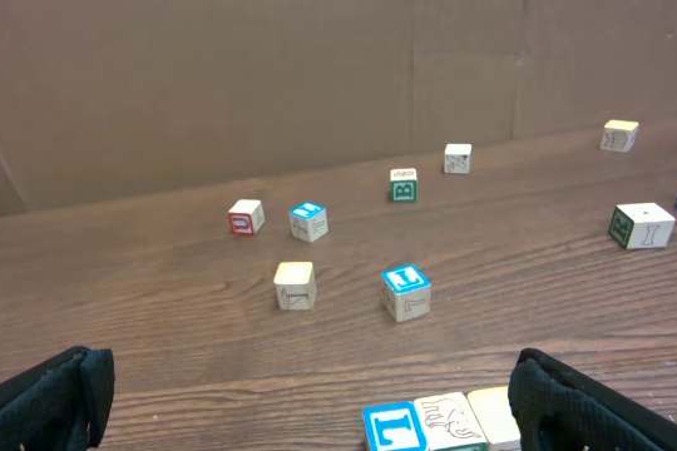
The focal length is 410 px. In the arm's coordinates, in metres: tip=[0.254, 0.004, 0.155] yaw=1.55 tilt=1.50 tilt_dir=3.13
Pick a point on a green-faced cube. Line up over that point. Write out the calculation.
Green-faced cube: at (403, 176)
Spot straight below the gripper: below the picture
Gap right in the picture ~ 0.107 m
Gap up in the picture ~ 0.374 m
Picture right, in the arm's axes = (cos(yaw), sin(yaw)) = (cos(1.55), sin(1.55)) = (0.021, 1.000)
Picture up, in the arm's axes = (-sin(yaw), cos(yaw)) = (-1.000, 0.021)
Move = gap right * picture right + gap up * picture up = 0.107 * (0.021, 1.000) + 0.374 * (-1.000, 0.021) = (-0.372, 0.115) m
Target = tip + move = (0.254, 0.004) + (-0.372, 0.115) = (-0.118, 0.119) m
Distance to move = sqrt((-0.372)**2 + 0.115**2) = 0.389 m
Lined up to begin with (within 0.02 m)? 0.389 >= 0.02, so no
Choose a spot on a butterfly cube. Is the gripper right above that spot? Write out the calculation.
Butterfly cube: at (406, 287)
Spot straight below the gripper: below the picture
Gap right in the picture ~ 0.068 m
Gap up in the picture ~ 0.181 m
Picture right, in the arm's axes = (cos(yaw), sin(yaw)) = (cos(1.55), sin(1.55)) = (0.021, 1.000)
Picture up, in the arm's axes = (-sin(yaw), cos(yaw)) = (-1.000, 0.021)
Move = gap right * picture right + gap up * picture up = 0.068 * (0.021, 1.000) + 0.181 * (-1.000, 0.021) = (-0.180, 0.072) m
Target = tip + move = (0.254, 0.004) + (-0.180, 0.072) = (0.074, 0.076) m
Distance to move = sqrt((-0.180)**2 + 0.072**2) = 0.194 m
Lined up (within 0.02 m)? 0.194 >= 0.02, so no
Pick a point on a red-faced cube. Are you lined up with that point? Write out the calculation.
Red-faced cube: at (247, 219)
Spot straight below the gripper: below the picture
Gap right in the picture ~ -0.075 m
Gap up in the picture ~ 0.336 m
Picture right, in the arm's axes = (cos(yaw), sin(yaw)) = (cos(1.55), sin(1.55)) = (0.021, 1.000)
Picture up, in the arm's axes = (-sin(yaw), cos(yaw)) = (-1.000, 0.021)
Move = gap right * picture right + gap up * picture up = -0.075 * (0.021, 1.000) + 0.336 * (-1.000, 0.021) = (-0.338, -0.068) m
Target = tip + move = (0.254, 0.004) + (-0.338, -0.068) = (-0.084, -0.064) m
Distance to move = sqrt((-0.338)**2 + (-0.068)**2) = 0.345 m
Lined up (within 0.02 m)? 0.345 >= 0.02, so no
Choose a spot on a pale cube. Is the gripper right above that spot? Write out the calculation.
Pale cube: at (295, 279)
Spot straight below the gripper: below the picture
Gap right in the picture ~ -0.018 m
Gap up in the picture ~ 0.205 m
Picture right, in the arm's axes = (cos(yaw), sin(yaw)) = (cos(1.55), sin(1.55)) = (0.021, 1.000)
Picture up, in the arm's axes = (-sin(yaw), cos(yaw)) = (-1.000, 0.021)
Move = gap right * picture right + gap up * picture up = -0.018 * (0.021, 1.000) + 0.205 * (-1.000, 0.021) = (-0.205, -0.014) m
Target = tip + move = (0.254, 0.004) + (-0.205, -0.014) = (0.049, -0.010) m
Distance to move = sqrt((-0.205)**2 + (-0.014)**2) = 0.205 m
Lined up (within 0.02 m)? 0.205 >= 0.02, so no
